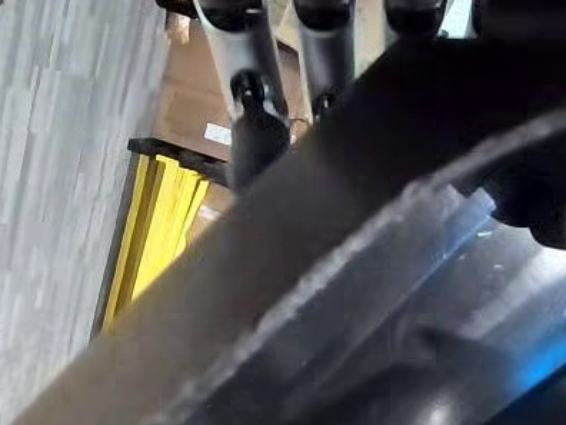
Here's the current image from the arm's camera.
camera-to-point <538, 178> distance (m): 0.076
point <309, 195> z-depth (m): 0.063
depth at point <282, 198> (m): 0.067
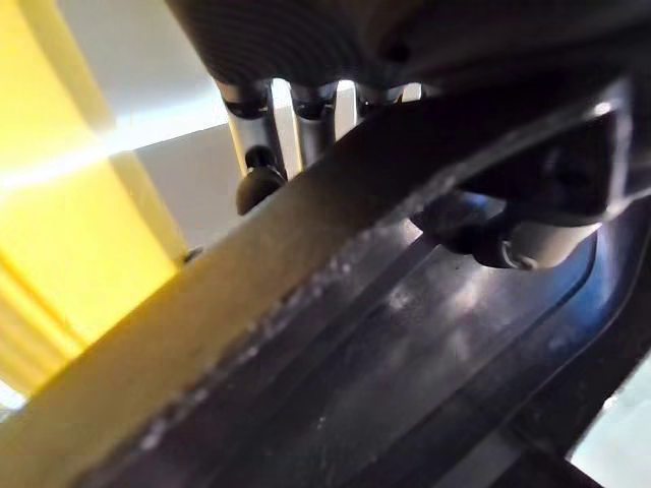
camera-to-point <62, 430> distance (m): 0.052
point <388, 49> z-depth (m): 0.055
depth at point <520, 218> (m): 0.079
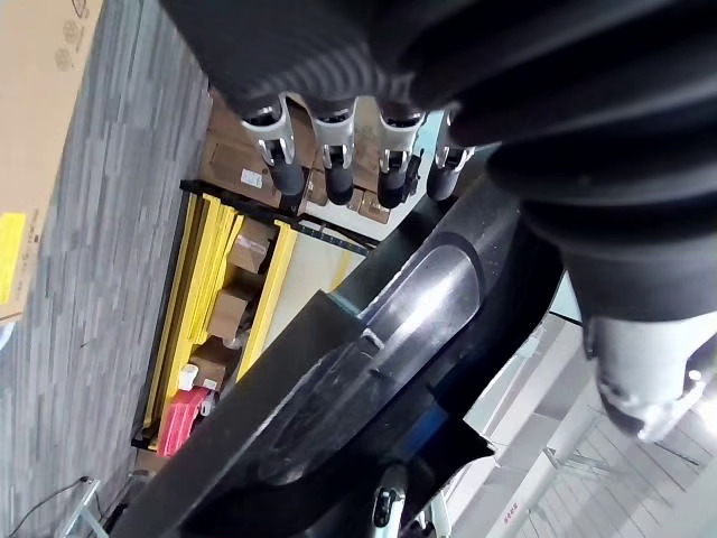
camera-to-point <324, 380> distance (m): 0.137
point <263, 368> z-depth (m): 0.123
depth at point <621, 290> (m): 0.061
